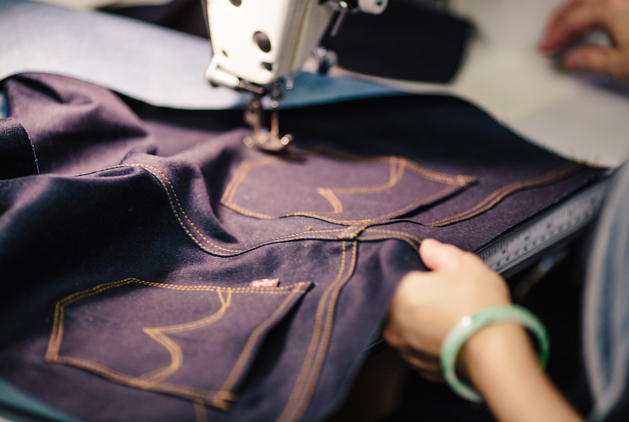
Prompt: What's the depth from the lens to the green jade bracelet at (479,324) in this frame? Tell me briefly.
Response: That's 27.7 cm.

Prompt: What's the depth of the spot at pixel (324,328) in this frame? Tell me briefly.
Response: That's 29.9 cm.

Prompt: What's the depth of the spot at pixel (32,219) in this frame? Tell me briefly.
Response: That's 29.8 cm.

